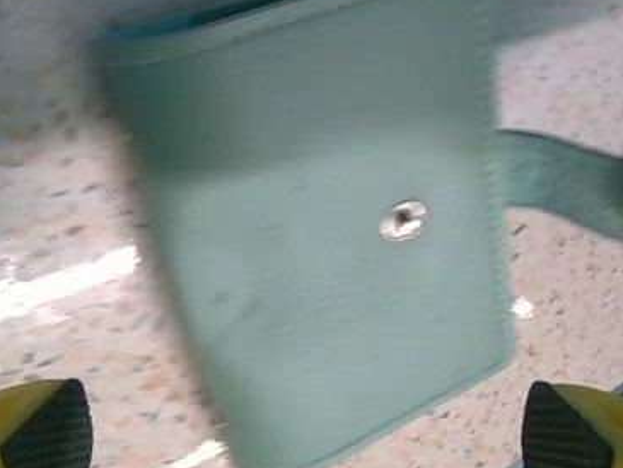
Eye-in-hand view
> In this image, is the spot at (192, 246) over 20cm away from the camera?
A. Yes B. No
B
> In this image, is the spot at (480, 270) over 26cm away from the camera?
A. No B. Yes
A
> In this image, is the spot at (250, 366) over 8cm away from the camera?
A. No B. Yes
B
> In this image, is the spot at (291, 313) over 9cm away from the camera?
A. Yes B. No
A
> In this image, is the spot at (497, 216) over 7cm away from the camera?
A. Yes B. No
A
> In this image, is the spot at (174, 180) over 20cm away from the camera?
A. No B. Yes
A
